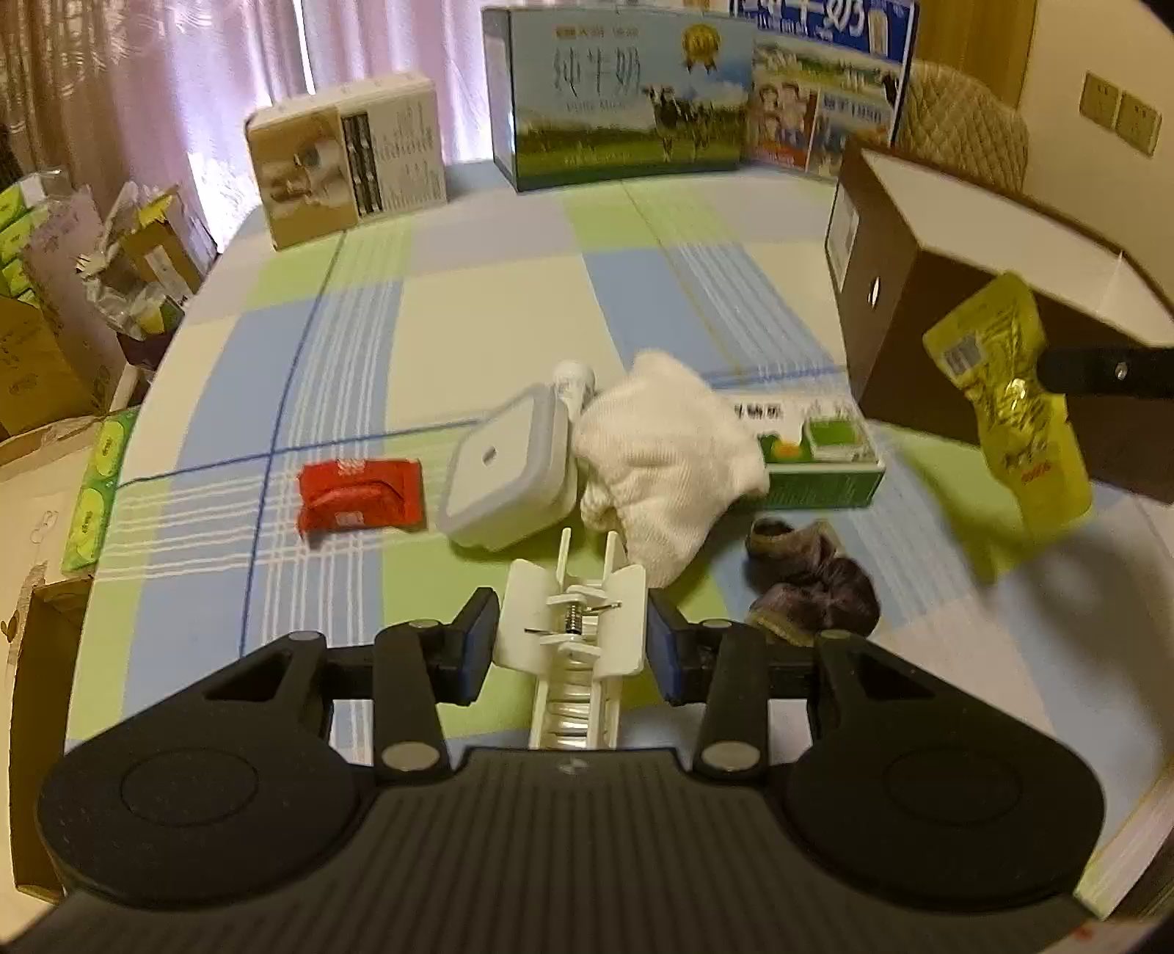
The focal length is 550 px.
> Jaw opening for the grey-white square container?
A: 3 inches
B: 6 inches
A: 3 inches
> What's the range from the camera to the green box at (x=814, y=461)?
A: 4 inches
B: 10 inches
B: 10 inches
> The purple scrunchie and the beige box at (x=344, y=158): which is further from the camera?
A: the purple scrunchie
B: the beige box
B: the beige box
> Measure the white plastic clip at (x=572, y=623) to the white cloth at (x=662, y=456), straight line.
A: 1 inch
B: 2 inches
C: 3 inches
C: 3 inches
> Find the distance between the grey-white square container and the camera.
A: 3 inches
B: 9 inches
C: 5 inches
B: 9 inches
